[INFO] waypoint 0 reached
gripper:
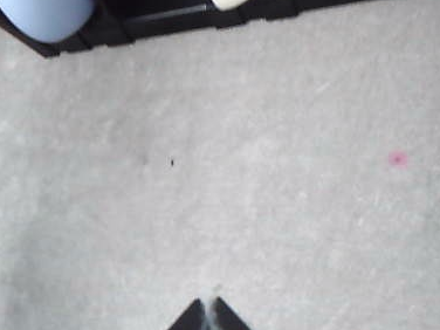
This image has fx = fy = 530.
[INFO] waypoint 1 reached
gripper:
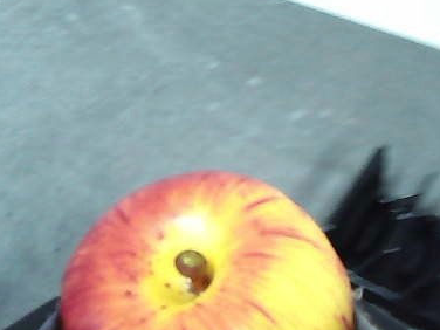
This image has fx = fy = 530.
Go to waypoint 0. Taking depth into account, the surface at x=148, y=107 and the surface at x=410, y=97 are twenty centimetres apart.
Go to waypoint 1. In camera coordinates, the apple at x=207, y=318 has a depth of ten centimetres.
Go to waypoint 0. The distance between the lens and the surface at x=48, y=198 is forty-four centimetres.
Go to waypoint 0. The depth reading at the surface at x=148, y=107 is forty-three centimetres.
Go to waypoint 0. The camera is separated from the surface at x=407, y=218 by thirty-two centimetres.
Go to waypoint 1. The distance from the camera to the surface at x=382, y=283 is forty-six centimetres.
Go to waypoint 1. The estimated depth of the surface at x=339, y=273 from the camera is twelve centimetres.
